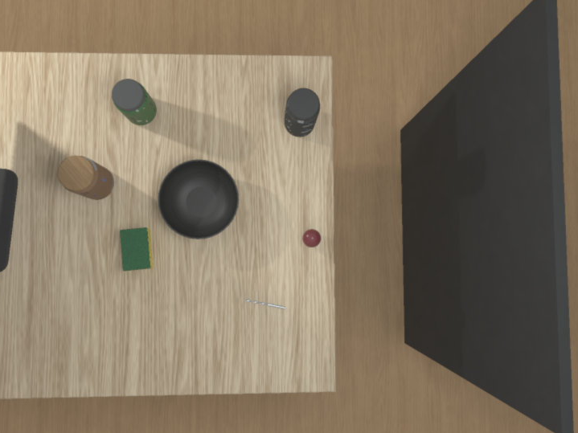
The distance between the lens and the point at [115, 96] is 1.13 meters.
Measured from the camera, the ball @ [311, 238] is 1.21 meters away.
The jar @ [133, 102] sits 1.13 meters from the camera.
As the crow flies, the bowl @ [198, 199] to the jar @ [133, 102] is 0.24 meters.
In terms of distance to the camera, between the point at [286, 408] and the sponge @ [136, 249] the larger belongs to the point at [286, 408].
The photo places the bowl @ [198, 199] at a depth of 1.24 meters.
